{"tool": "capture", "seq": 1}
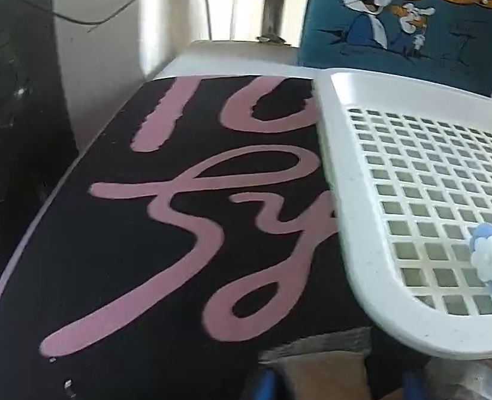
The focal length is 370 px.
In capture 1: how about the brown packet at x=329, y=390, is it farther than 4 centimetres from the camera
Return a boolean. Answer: True
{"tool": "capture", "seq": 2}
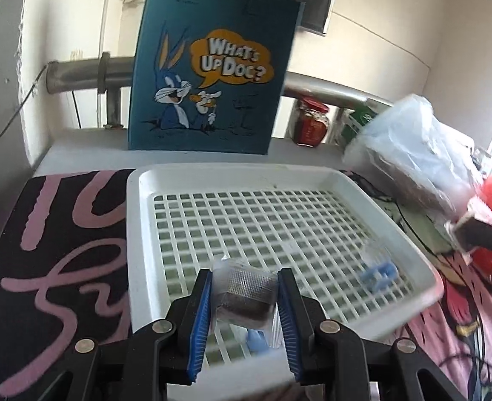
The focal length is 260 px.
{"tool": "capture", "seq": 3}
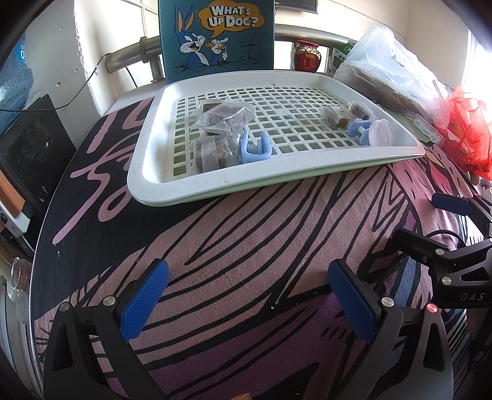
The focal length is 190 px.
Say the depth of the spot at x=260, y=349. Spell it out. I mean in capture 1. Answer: Thirteen centimetres
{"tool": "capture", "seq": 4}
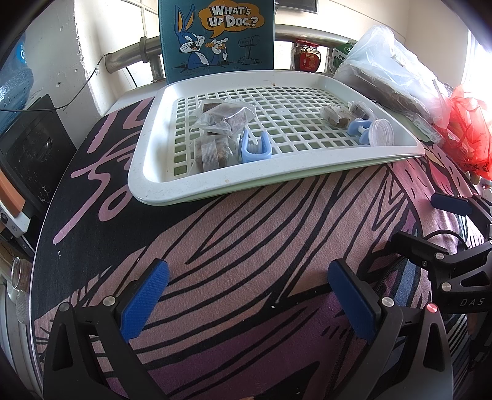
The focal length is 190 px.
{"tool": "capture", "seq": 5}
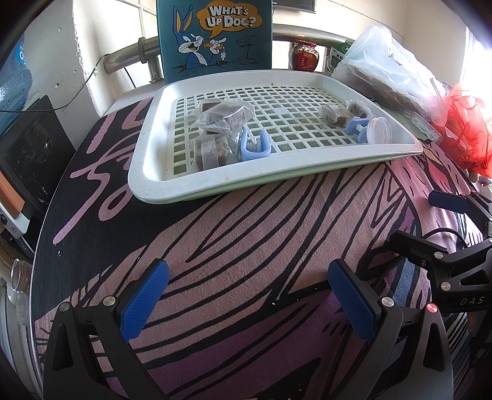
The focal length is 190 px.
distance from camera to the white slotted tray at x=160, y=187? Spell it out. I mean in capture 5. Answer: Eleven centimetres
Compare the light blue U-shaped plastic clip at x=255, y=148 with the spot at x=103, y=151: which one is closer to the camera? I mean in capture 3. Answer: The light blue U-shaped plastic clip at x=255, y=148
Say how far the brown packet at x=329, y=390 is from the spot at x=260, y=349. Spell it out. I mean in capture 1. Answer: Four centimetres
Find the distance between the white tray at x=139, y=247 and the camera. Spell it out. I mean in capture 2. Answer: Nineteen centimetres
